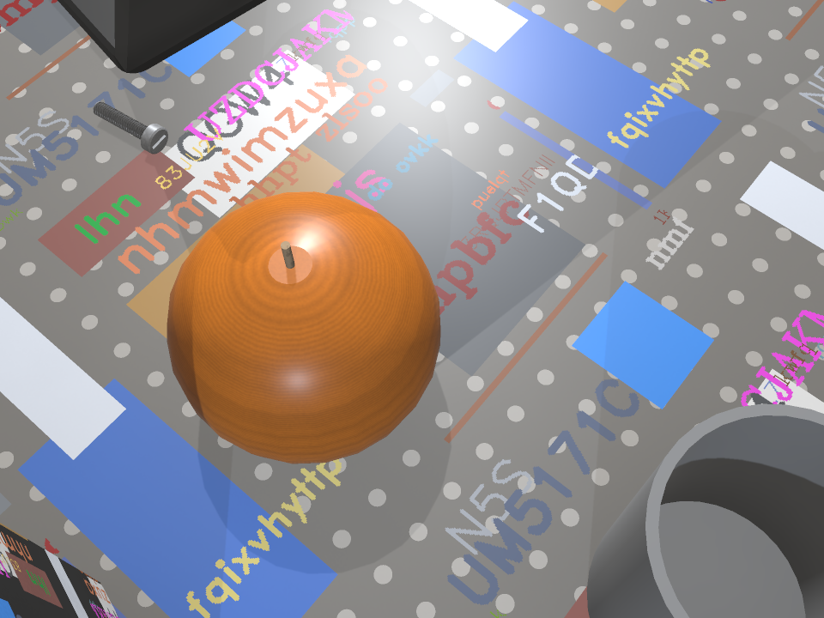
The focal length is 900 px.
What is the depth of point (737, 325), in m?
0.321
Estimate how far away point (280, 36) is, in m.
0.386
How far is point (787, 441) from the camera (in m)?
0.232
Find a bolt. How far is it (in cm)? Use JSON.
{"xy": [147, 134], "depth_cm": 34.9}
